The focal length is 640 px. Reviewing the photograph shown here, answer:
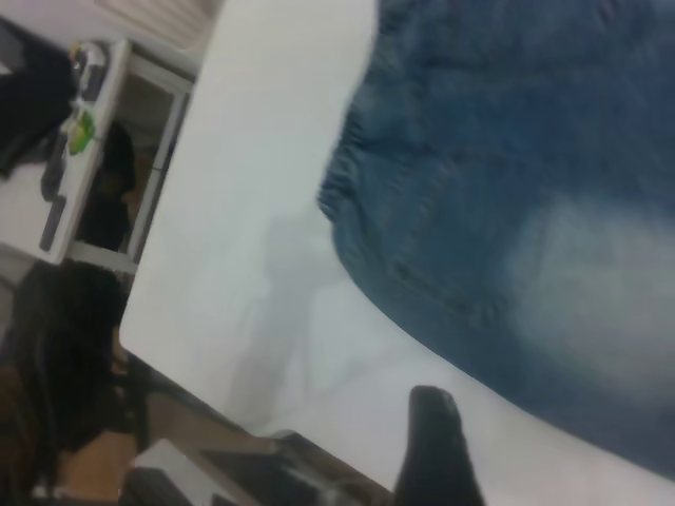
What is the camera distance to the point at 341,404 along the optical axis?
533mm

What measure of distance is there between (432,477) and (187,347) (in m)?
0.693

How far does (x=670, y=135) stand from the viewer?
38.2 cm

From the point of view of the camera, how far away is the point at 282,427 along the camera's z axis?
594 millimetres

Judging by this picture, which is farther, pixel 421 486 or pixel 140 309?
pixel 140 309

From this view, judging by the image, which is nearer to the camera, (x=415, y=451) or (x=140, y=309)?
(x=415, y=451)

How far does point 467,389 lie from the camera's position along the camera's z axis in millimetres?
460

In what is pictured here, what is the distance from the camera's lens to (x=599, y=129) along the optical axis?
0.425 m

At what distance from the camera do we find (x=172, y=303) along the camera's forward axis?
802mm

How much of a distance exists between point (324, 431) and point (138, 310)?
1.353ft

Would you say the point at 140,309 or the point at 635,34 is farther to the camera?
the point at 140,309

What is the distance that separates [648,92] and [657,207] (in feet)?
0.255

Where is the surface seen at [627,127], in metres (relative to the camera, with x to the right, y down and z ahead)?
(0.186, -0.083, 0.409)

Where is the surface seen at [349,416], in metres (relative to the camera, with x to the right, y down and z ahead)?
(0.014, 0.129, 0.523)

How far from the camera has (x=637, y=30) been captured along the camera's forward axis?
42.3 cm

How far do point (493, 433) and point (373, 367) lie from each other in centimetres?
11.0

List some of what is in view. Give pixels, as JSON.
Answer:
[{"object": "pants", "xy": [526, 190]}]

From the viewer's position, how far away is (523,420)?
437 millimetres
